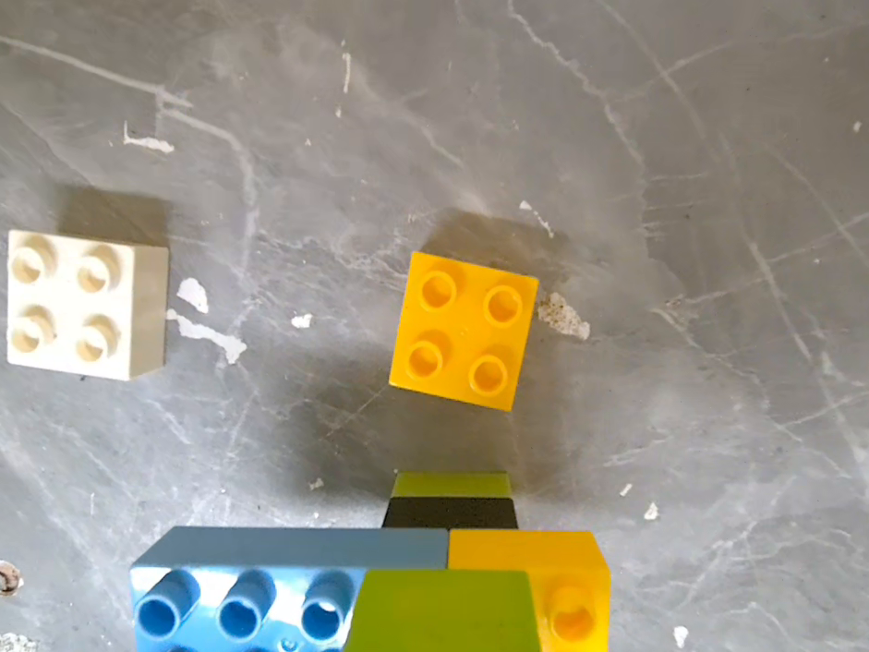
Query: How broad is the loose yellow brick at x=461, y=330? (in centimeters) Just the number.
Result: 2.8
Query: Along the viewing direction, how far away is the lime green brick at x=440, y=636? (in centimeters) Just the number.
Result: 9.3
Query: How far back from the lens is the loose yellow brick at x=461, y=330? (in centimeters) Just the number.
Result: 13.4
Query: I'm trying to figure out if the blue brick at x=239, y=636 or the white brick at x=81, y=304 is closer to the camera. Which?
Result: blue brick
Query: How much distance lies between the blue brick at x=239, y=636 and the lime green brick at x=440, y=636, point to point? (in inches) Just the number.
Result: 1.9
